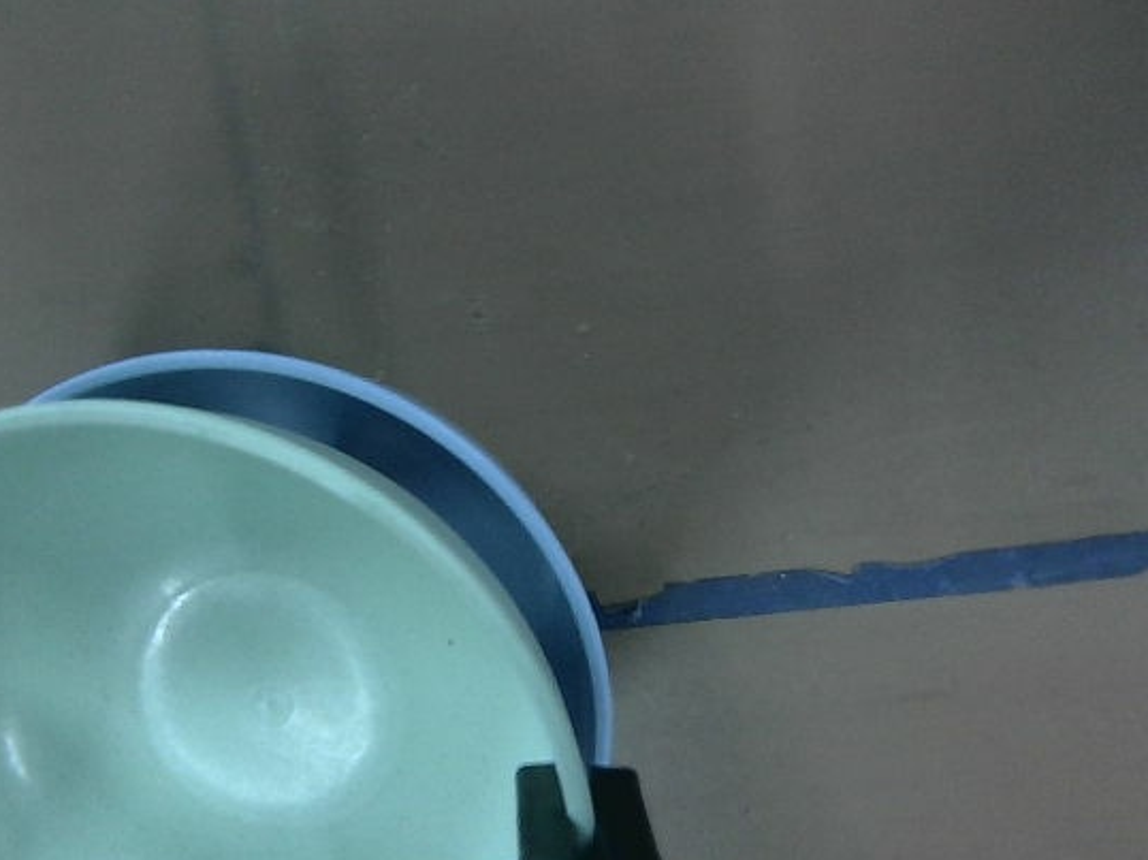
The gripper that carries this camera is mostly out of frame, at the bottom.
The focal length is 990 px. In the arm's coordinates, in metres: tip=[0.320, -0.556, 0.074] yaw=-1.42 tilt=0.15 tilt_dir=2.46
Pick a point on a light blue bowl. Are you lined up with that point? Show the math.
Light blue bowl: pixel (363, 419)
Going straight down, the gripper lands at: (588, 700)
Error right in the image ≈ -0.049 m
Error up in the image ≈ 0.060 m
Image right, in the arm's axes = (cos(yaw), sin(yaw)) = (cos(-1.42), sin(-1.42)) = (0.150, -0.989)
Image up, in the arm's axes = (-sin(yaw), cos(yaw)) = (0.989, 0.150)
Move = error right × image right + error up × image up = -0.049 × (0.150, -0.989) + 0.060 × (0.989, 0.150) = (0.052, 0.057) m
Goal = tip + move = (0.320, -0.556) + (0.052, 0.057) = (0.372, -0.499) m
Length of the move = √(0.052² + 0.057²) = 0.077 m
Lined up (within 0.02 m)? 0.077 ≥ 0.02, so no
